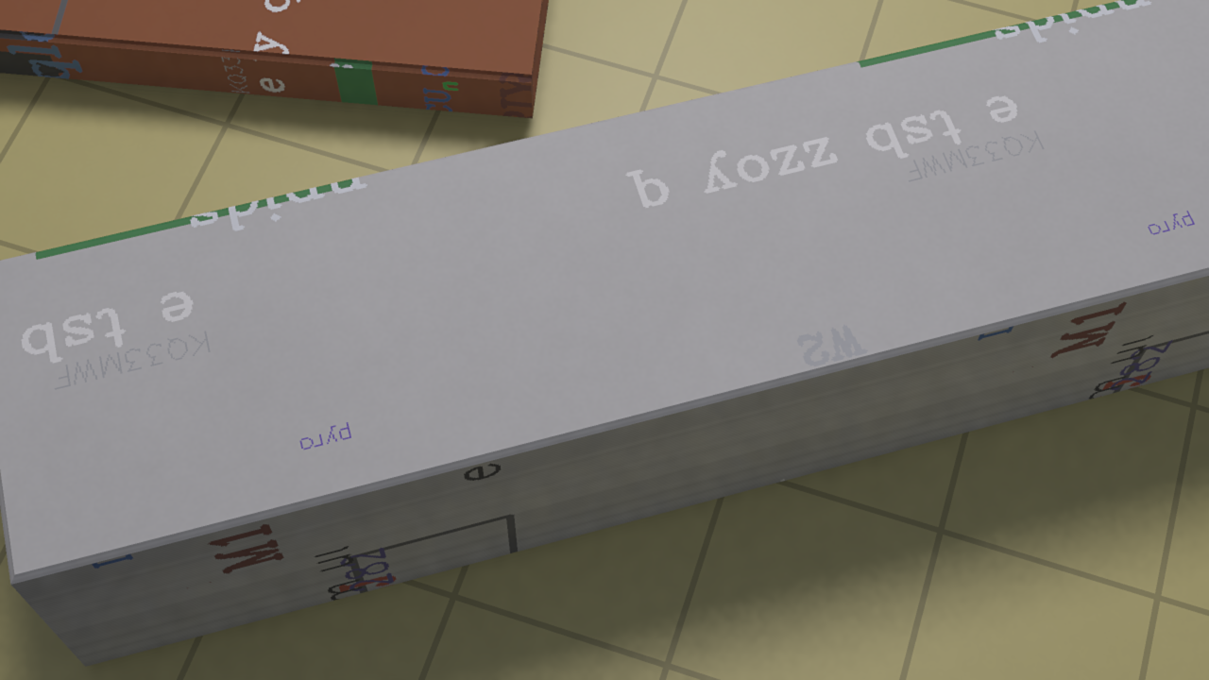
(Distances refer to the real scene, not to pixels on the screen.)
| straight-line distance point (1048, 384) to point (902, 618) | 41 millimetres |
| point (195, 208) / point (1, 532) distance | 60 millimetres |
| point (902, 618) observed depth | 247 millimetres |
